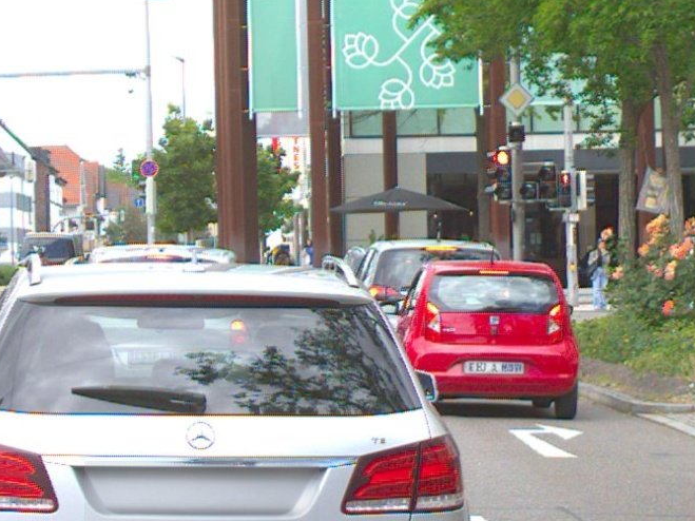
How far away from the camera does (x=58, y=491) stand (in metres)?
10.9

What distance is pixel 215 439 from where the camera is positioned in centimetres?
1083

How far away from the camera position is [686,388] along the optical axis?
36.0m

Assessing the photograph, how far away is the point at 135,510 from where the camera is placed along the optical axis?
1068cm

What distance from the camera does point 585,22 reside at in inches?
1758

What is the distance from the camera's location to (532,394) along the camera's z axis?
3334 cm

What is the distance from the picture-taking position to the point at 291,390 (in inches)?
430

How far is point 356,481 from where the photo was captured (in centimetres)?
1082
